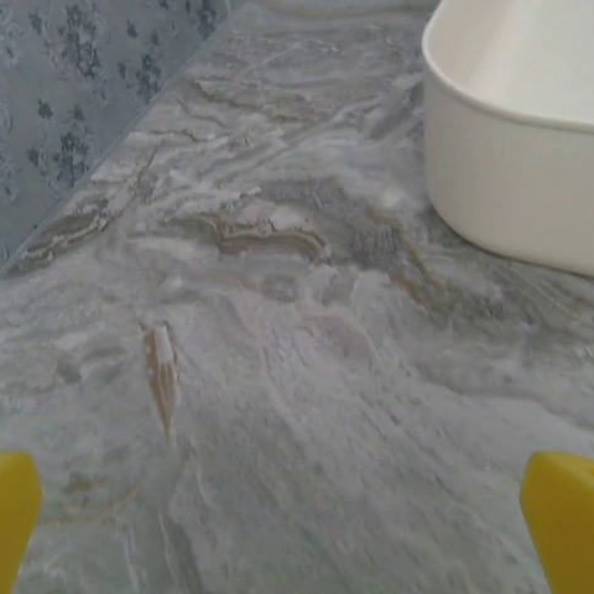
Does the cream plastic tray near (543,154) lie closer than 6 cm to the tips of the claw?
Nope
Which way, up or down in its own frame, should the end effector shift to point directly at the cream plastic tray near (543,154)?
Up
